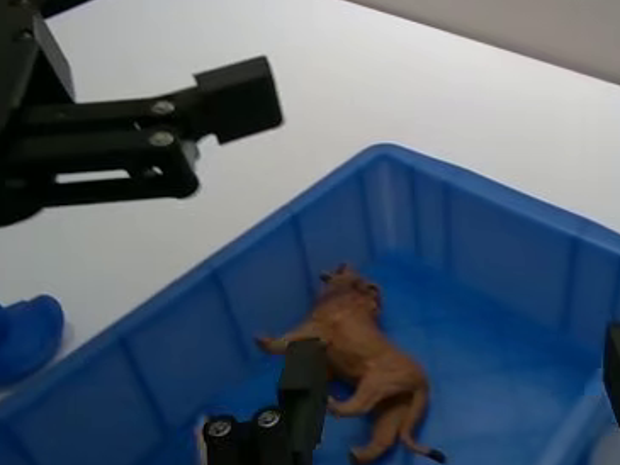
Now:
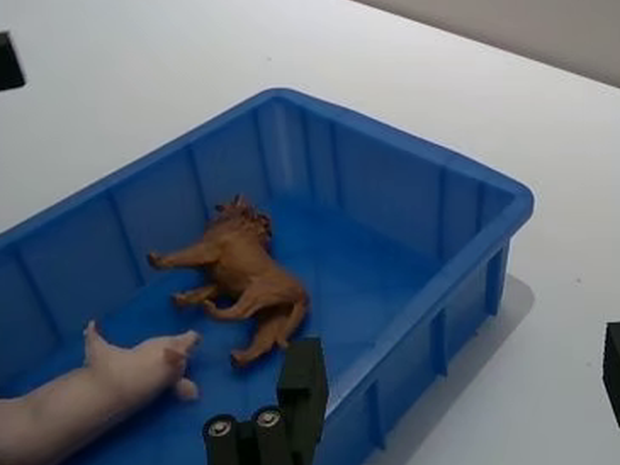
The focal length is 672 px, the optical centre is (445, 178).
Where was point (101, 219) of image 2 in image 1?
[207, 302]
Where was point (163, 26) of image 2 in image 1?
hidden
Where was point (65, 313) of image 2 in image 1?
[172, 403]
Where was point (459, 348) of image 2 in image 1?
[600, 442]
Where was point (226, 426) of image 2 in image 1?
on the gripper
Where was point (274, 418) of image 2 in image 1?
on the gripper
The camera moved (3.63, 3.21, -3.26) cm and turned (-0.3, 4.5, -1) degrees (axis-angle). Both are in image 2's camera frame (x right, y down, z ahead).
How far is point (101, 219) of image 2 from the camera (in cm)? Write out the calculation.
Same point in image 1: (207, 302)
Lens distortion: small
Without the rotation = (207, 302) rotated by (0.3, -4.5, 1) degrees = (144, 297)
Shift in y = 297 − 219 = 78 px
Pixels from centre = 297 − 178 = 119 px
Depth = (focal length × move down − pixels from centre × move ahead) / shift = (672 × 3.21 − 119 × (-3.26)) / 78 = (2157.12 − (-387.94)) / 78 = 2545.06 / 78 = 32.6 cm
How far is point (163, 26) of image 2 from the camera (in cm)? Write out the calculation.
Same point in image 1: hidden, so can't triangulate
Estimated depth ≈ 61.1 cm
